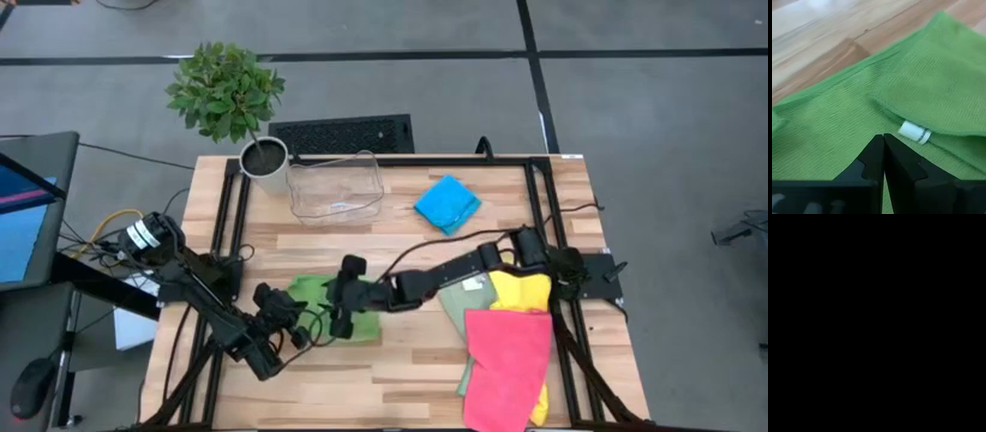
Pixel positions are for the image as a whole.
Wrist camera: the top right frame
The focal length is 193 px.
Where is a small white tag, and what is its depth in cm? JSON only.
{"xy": [915, 132], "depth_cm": 14.8}
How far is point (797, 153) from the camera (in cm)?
13.6
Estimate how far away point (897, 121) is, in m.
0.156
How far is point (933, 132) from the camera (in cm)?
15.0
